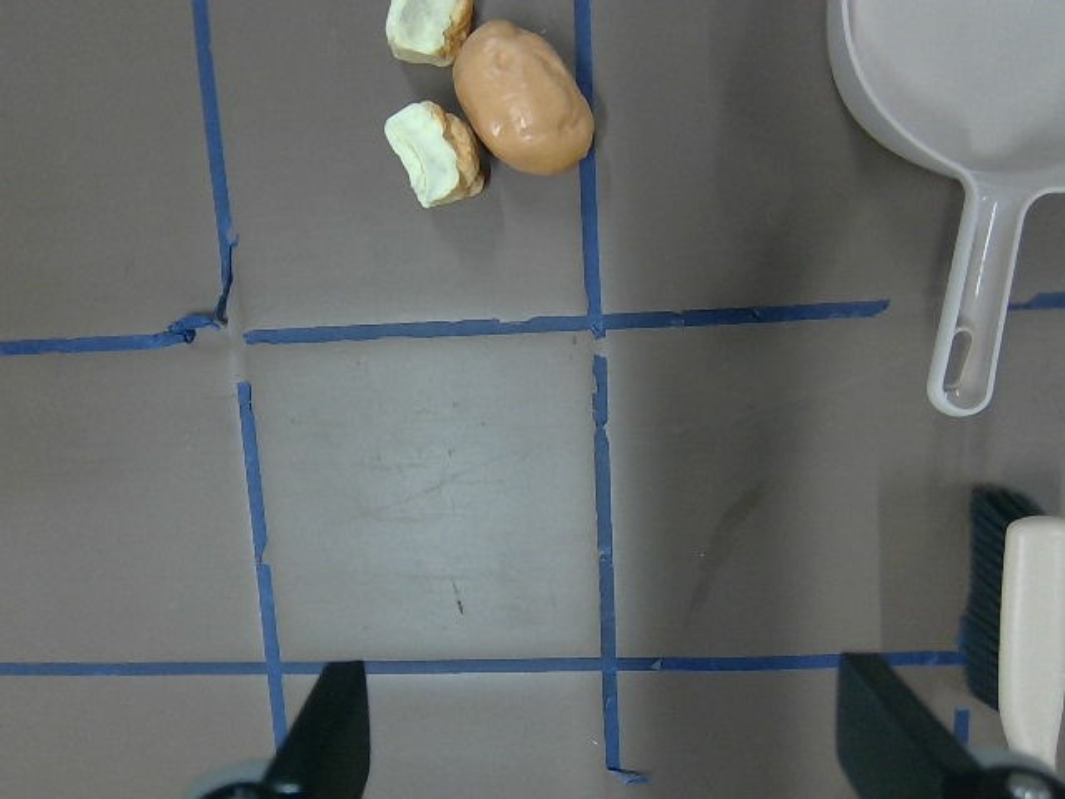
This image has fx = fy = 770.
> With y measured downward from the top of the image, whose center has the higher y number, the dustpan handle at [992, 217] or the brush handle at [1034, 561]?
the brush handle
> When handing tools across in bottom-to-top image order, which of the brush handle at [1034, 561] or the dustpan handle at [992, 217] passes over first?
the brush handle
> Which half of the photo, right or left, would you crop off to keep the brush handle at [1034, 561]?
left
